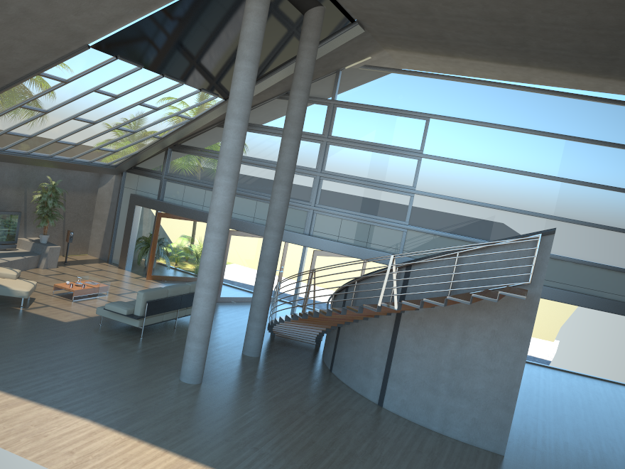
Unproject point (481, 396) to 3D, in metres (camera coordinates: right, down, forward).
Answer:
(2.67, 2.56, 10.04)

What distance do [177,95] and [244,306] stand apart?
5.86 m

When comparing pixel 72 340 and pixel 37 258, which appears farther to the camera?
pixel 37 258

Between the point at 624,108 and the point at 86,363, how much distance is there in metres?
12.6

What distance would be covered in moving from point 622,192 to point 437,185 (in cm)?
412

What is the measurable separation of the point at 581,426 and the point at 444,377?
3.83 m

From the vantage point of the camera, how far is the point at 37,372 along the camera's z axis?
9530 mm

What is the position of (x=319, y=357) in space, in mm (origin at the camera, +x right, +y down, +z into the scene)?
(157, 2625, 13417)

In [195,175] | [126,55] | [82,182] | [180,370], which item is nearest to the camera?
[180,370]

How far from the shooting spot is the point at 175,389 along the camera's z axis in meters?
9.95

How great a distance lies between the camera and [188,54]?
12395mm

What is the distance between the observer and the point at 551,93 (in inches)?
577

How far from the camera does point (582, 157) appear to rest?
14.7 m

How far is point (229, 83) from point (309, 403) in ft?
25.4

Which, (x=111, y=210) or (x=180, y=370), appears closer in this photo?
(x=180, y=370)

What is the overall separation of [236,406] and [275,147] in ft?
27.9

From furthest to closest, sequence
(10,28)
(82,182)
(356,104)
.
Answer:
1. (82,182)
2. (356,104)
3. (10,28)

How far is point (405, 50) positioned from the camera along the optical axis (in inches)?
598

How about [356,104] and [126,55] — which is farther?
[356,104]

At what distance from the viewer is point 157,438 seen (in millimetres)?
8149

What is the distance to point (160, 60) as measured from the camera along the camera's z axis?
12315 millimetres

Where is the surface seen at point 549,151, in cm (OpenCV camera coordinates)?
(549, -194, 1478)

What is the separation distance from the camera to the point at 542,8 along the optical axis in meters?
10.4
